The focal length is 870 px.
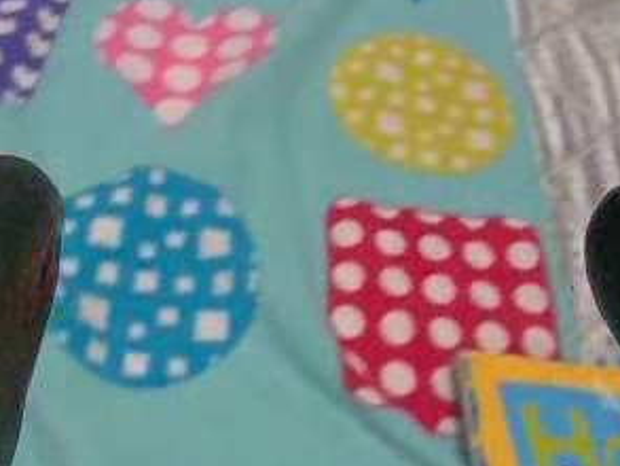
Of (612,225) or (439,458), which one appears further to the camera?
(439,458)

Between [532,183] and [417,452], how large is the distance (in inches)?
8.61

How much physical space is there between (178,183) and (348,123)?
129mm

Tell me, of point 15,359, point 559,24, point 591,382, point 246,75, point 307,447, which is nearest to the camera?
point 15,359

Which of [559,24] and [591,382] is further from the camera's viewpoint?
[559,24]

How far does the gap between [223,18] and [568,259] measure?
290mm

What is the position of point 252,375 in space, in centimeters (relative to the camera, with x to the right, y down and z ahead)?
(-2.9, 7.2, 44.8)

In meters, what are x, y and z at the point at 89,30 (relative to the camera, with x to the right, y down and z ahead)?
(-0.150, -0.138, 0.575)

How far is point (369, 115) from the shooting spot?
23.03 inches

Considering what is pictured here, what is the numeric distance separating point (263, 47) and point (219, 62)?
0.038 meters

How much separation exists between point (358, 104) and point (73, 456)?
0.302 metres

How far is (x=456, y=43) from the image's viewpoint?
654mm

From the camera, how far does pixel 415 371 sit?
475 mm

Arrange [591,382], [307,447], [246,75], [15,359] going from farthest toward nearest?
[246,75] > [591,382] > [307,447] > [15,359]

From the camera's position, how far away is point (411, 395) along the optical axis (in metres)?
0.466

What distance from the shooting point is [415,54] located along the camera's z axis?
63.6 centimetres

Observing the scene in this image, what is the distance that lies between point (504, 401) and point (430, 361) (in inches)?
1.71

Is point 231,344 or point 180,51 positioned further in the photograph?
point 180,51

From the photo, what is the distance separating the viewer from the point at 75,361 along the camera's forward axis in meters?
0.429

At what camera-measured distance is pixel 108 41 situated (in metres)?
0.574

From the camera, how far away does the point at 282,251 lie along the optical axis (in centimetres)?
49.9

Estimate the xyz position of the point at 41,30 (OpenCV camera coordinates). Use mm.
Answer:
(-180, -135, 561)

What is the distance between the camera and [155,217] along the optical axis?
19.41 inches
